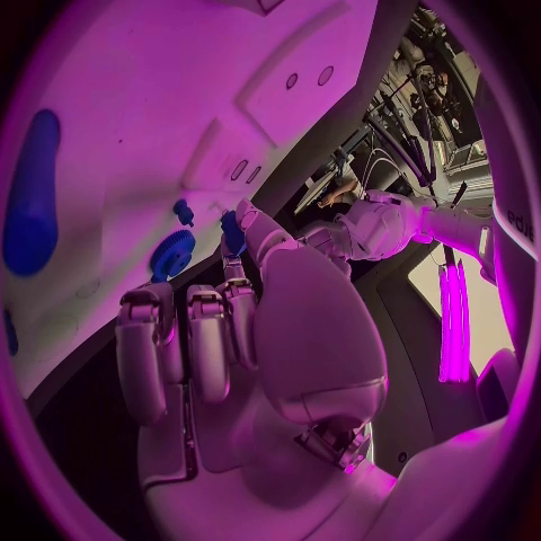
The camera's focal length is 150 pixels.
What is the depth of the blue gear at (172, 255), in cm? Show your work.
True size ≈ 6.4 cm
Opposite edges: (152, 276), (193, 235)
Size in the image = √((193 − 152)² + (276 − 235)²) = 58 px
Depth = focal length × true size ÷ size in the image = 150 × 6.4 ÷ 58 = 16.6 cm
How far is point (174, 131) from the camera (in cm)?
6.6
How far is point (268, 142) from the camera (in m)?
0.15
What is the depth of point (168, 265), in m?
0.16
